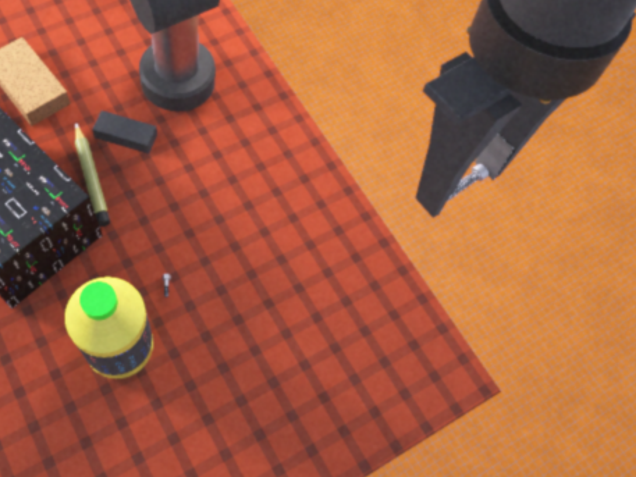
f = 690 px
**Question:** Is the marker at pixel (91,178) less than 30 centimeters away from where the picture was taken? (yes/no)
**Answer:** No

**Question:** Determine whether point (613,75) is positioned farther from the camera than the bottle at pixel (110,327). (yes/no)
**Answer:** Yes

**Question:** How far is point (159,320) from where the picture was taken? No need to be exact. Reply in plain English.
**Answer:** Approximately 70 centimeters.

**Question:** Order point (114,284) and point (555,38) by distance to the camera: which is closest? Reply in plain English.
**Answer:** The nearer one is point (555,38).

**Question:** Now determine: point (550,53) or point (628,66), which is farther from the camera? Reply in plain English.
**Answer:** That would be point (628,66).

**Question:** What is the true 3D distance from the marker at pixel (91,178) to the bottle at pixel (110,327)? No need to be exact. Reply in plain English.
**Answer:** Somewhere around 23 centimeters.

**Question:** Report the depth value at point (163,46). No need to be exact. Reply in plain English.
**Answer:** Its depth is about 72 centimeters.

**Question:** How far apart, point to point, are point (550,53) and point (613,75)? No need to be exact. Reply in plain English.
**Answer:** Looks like 184 centimeters.

